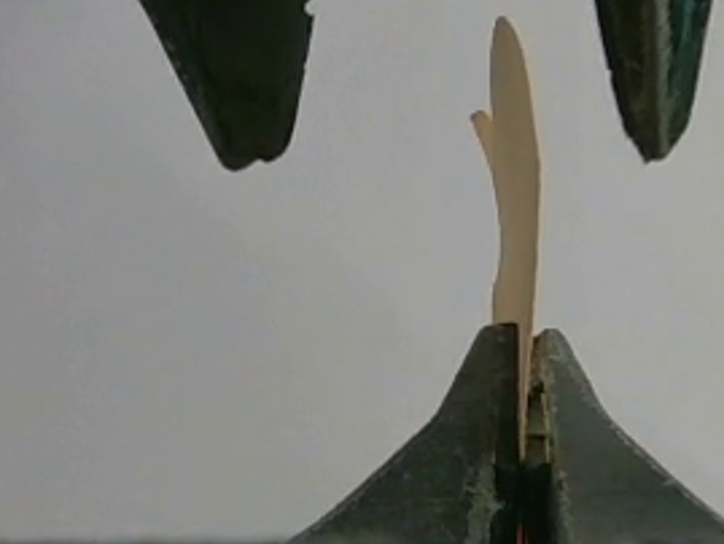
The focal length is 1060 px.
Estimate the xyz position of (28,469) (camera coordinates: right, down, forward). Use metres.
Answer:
(-0.189, 0.113, 0.652)

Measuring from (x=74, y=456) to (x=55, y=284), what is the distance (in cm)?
10.2

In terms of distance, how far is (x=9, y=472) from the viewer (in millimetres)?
650

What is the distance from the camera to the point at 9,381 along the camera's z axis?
646 mm

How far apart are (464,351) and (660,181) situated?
0.18m

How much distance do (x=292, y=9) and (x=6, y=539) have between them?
1.804ft

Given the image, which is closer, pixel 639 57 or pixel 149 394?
pixel 639 57

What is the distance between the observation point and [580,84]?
2.260 ft

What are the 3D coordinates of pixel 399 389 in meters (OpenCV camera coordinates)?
(0.026, 0.074, 0.684)

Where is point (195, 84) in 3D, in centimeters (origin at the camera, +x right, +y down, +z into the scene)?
(-2.5, -2.8, 16.4)

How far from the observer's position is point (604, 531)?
7.8cm

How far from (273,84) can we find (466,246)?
517 mm

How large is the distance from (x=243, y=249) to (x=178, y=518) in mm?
167

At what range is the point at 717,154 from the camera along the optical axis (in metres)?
0.71

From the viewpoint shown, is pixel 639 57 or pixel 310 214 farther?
pixel 310 214

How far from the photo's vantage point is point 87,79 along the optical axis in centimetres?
63.7

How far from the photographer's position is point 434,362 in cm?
68.7

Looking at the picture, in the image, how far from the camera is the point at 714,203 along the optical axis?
0.72 metres

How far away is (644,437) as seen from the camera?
0.72 meters

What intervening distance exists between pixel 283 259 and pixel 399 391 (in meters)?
0.11
